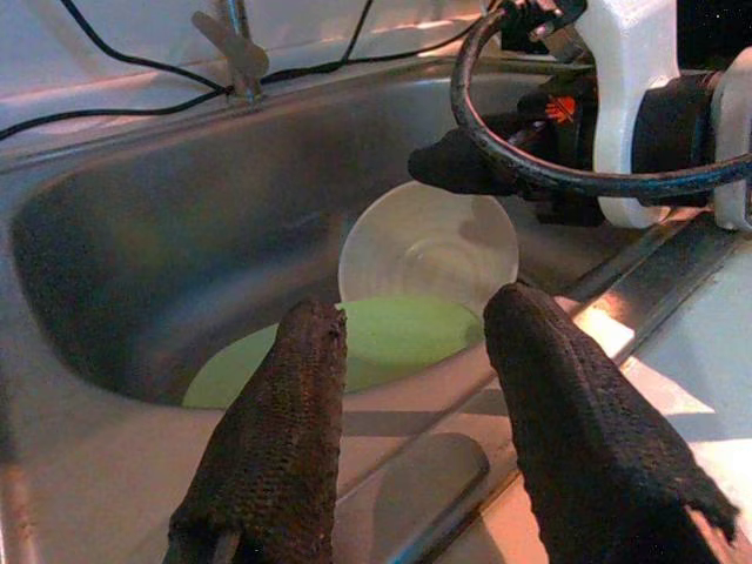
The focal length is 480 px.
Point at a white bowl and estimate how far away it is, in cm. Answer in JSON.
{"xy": [424, 240], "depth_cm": 45.3}
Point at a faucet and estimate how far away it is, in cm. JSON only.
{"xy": [247, 58], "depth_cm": 42.4}
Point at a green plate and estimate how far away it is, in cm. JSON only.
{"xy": [401, 335], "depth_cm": 38.9}
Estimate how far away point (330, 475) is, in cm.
6.8
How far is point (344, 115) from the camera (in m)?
0.491
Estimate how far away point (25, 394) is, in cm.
14.6
